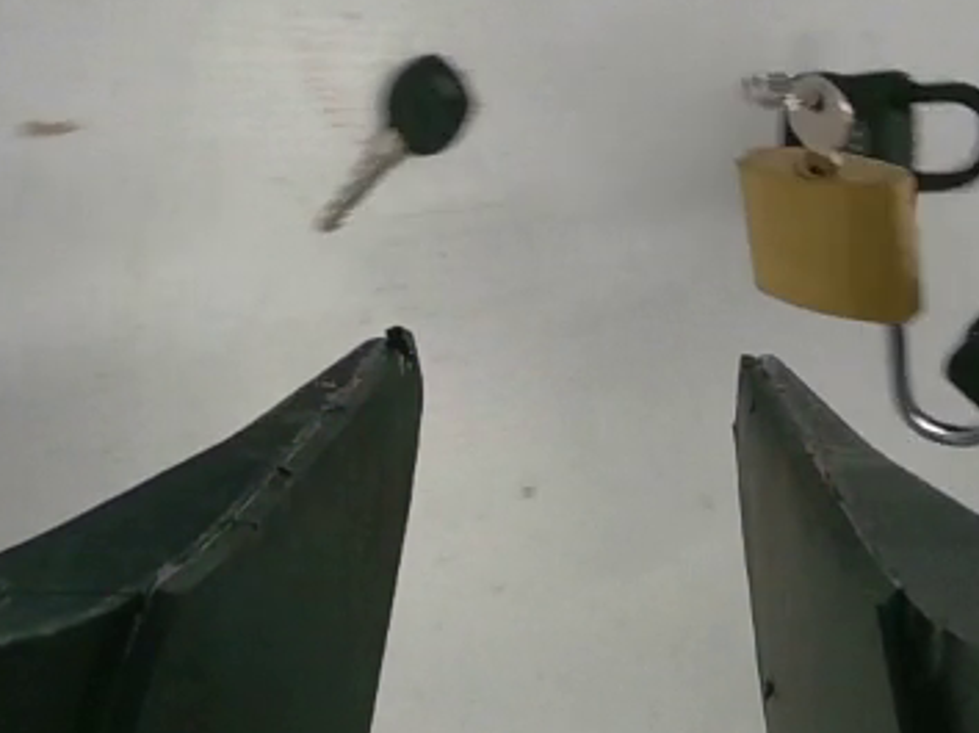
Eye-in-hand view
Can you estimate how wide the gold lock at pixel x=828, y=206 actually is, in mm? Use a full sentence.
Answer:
The real width of the gold lock at pixel x=828, y=206 is roughly 33 mm.
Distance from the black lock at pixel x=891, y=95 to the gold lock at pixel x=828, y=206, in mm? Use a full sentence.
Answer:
The distance from the gold lock at pixel x=828, y=206 to the black lock at pixel x=891, y=95 is 247 mm.
